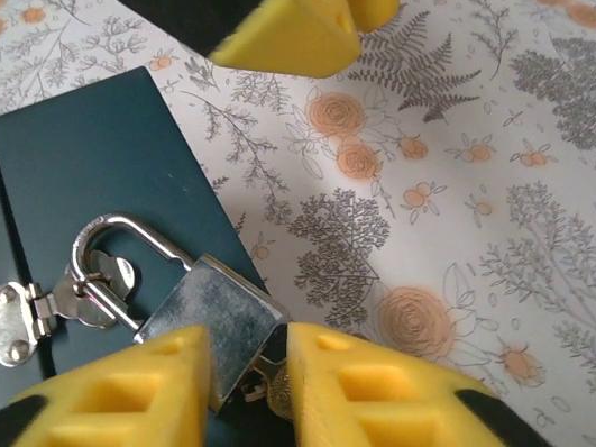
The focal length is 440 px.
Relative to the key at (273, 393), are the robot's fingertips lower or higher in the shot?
higher

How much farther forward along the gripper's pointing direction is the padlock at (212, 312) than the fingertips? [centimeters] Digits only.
1.3

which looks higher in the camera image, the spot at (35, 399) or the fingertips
the fingertips

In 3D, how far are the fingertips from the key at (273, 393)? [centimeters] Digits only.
2.0

